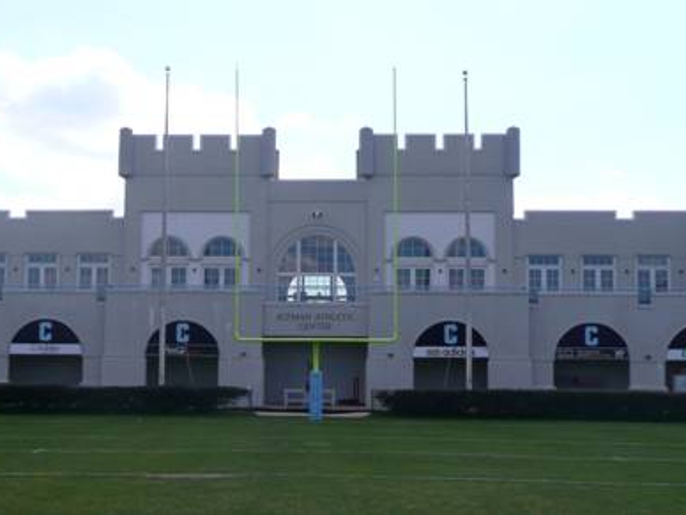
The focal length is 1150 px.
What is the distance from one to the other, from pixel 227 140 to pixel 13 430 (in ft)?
71.1

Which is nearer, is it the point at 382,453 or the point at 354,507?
the point at 354,507

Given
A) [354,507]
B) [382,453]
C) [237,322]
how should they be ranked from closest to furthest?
[354,507] < [382,453] < [237,322]

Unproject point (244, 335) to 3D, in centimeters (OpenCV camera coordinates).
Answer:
(-377, 299, 4414)

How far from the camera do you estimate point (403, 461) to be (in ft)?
75.3

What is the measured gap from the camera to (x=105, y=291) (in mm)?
44931

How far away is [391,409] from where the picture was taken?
129 feet

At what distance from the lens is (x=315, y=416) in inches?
1403

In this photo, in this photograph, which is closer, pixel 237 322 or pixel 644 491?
pixel 644 491

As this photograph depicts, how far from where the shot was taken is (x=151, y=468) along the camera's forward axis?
20876mm

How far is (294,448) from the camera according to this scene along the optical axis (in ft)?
82.7

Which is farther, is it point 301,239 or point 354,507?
point 301,239

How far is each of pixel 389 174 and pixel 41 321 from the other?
51.0 ft

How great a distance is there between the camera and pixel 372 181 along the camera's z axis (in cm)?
4838

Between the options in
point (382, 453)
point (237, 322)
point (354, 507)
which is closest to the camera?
point (354, 507)

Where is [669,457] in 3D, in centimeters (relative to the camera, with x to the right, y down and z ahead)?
(690, 424, 2486)

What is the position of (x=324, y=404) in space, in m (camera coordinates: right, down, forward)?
(-0.73, 5.71, 44.82)

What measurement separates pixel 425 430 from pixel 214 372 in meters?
16.3

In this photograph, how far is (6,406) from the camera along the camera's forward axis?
122 feet

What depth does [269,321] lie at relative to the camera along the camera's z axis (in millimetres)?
44566

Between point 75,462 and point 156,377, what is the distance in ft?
80.5

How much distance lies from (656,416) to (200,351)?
17.0 m

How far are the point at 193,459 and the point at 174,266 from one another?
85.6 feet
